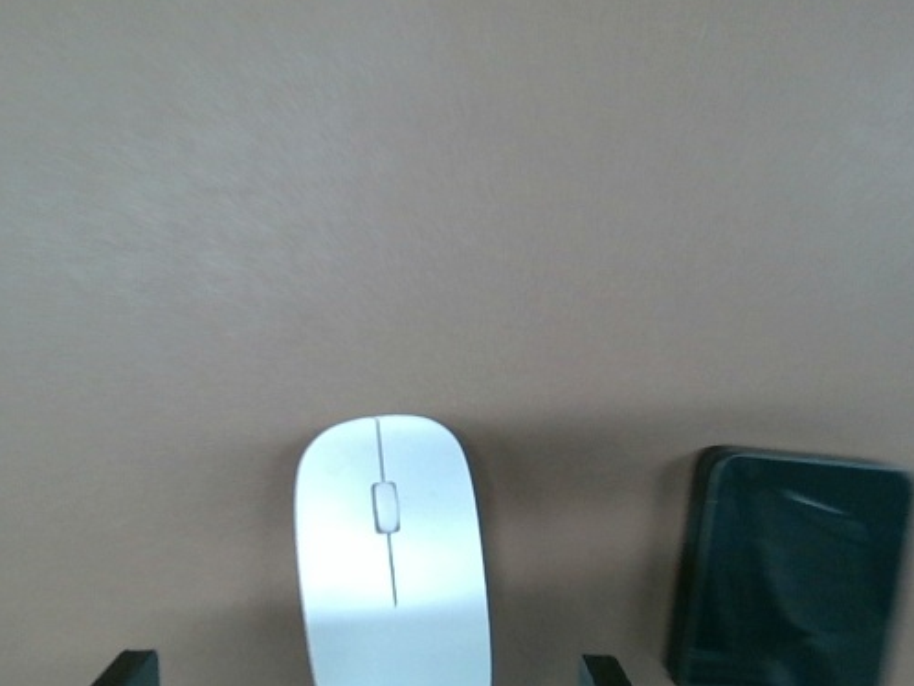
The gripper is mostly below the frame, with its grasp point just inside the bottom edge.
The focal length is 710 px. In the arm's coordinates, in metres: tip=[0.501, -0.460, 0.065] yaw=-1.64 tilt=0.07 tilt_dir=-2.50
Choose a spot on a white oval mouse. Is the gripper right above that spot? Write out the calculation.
White oval mouse: pixel (393, 584)
Spot straight below the gripper: (373, 596)
Gap right in the picture ≈ 0.007 m
Gap up in the picture ≈ 0.003 m
Picture right, in the arm's axes = (cos(yaw), sin(yaw)) = (cos(-1.64), sin(-1.64)) = (-0.069, -0.998)
Picture up, in the arm's axes = (-sin(yaw), cos(yaw)) = (0.998, -0.069)
Move = gap right × picture right + gap up × picture up = 0.007 × (-0.069, -0.998) + 0.003 × (0.998, -0.069) = (0.003, -0.007) m
New position = tip + move = (0.501, -0.460) + (0.003, -0.007) = (0.504, -0.467) m
Distance to move = √(0.003² + (-0.007)²) = 0.008 m
Lined up (within 0.02 m)? 0.008 < 0.02, so yes
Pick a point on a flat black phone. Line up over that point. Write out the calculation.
Flat black phone: pixel (790, 576)
Spot straight below the gripper: (373, 596)
Gap right in the picture ≈ 0.127 m
Gap up in the picture ≈ 0.001 m
Picture right, in the arm's axes = (cos(yaw), sin(yaw)) = (cos(-1.64), sin(-1.64)) = (-0.069, -0.998)
Picture up, in the arm's axes = (-sin(yaw), cos(yaw)) = (0.998, -0.069)
Move = gap right × picture right + gap up × picture up = 0.127 × (-0.069, -0.998) + 0.001 × (0.998, -0.069) = (-0.008, -0.127) m
New position = tip + move = (0.501, -0.460) + (-0.008, -0.127) = (0.493, -0.587) m
Distance to move = √((-0.008)² + (-0.127)²) = 0.127 m
Lined up already (within 0.02 m)? 0.127 ≥ 0.02, so no
